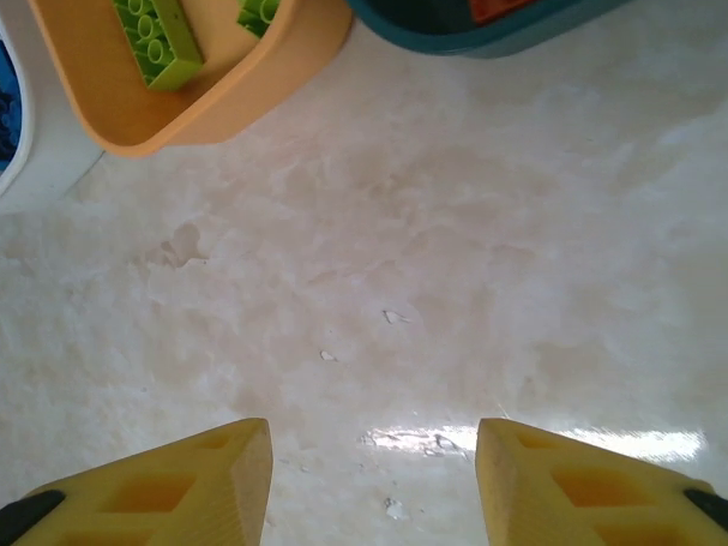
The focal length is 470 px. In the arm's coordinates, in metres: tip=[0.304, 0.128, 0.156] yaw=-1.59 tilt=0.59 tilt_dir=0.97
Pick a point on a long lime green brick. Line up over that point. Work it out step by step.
Long lime green brick: pixel (145, 0)
Going straight down, the gripper lands at: (523, 299)
Error right in the picture ≈ -0.213 m
Error up in the picture ≈ 0.163 m
Picture right, in the arm's axes = (cos(yaw), sin(yaw)) = (cos(-1.59), sin(-1.59)) = (-0.019, -1.000)
Picture up, in the arm's axes = (-sin(yaw), cos(yaw)) = (1.000, -0.019)
Move = error right × picture right + error up × picture up = -0.213 × (-0.019, -1.000) + 0.163 × (1.000, -0.019) = (0.167, 0.210) m
Target = tip + move = (0.304, 0.128) + (0.167, 0.210) = (0.471, 0.338) m
Distance to move = √(0.167² + 0.210²) = 0.268 m
Lined up to begin with (within 0.02 m)? 0.268 ≥ 0.02, so no
